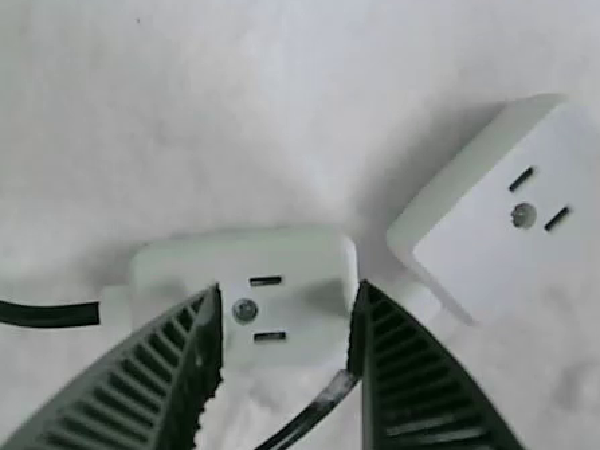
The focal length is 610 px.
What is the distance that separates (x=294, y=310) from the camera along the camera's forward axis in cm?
12.6

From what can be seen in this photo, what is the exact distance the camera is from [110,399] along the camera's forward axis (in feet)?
0.295

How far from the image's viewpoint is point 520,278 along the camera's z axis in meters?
0.133

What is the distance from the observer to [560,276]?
15.4 cm

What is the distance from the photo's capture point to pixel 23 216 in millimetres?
133

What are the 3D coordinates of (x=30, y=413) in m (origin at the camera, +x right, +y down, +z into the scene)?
(-0.064, 0.044, 0.142)

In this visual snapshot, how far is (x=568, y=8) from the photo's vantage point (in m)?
0.142

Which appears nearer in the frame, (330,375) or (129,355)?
(129,355)

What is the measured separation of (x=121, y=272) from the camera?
138 mm

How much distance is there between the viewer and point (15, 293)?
0.445 ft

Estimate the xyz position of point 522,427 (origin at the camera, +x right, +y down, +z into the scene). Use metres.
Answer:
(0.055, 0.050, 0.161)

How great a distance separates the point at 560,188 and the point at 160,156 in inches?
3.34

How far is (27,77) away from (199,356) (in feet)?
0.239

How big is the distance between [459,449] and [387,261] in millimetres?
67

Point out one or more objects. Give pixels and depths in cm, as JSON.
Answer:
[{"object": "square socket", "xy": [514, 211], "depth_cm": 13.1}, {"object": "corded socket", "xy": [286, 257], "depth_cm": 12.5}]

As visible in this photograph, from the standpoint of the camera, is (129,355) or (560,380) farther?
(560,380)

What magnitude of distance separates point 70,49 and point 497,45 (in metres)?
0.096

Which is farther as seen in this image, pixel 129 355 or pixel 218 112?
pixel 218 112
